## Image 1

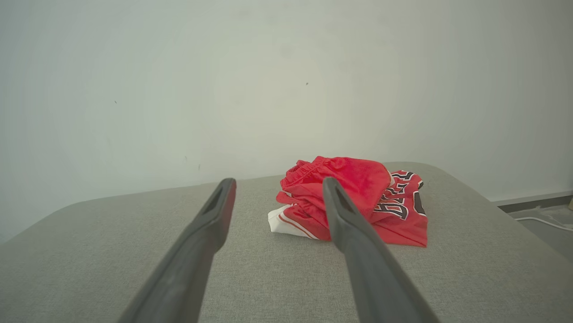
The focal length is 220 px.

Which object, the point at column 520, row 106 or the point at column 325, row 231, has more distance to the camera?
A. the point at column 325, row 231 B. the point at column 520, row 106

B

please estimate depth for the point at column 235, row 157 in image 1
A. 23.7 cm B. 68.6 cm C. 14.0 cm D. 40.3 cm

B

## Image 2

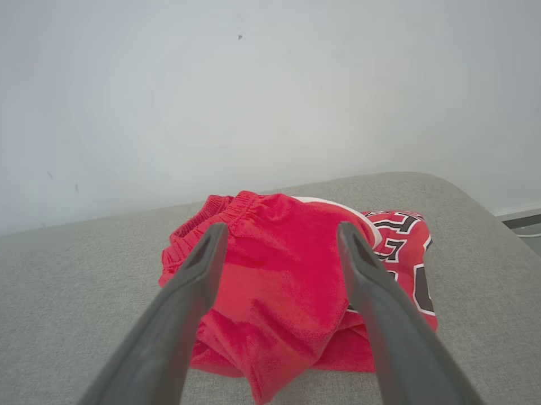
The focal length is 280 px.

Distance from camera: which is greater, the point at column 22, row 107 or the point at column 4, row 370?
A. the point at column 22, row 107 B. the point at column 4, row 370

A

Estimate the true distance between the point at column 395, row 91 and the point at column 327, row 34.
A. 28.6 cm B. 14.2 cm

B

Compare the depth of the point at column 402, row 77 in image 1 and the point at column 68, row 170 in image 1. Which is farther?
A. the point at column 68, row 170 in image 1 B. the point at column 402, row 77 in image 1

A

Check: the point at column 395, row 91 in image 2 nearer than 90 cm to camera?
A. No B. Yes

B

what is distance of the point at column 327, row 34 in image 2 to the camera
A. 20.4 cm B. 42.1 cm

B

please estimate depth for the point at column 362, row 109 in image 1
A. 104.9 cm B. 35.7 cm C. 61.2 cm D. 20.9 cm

C

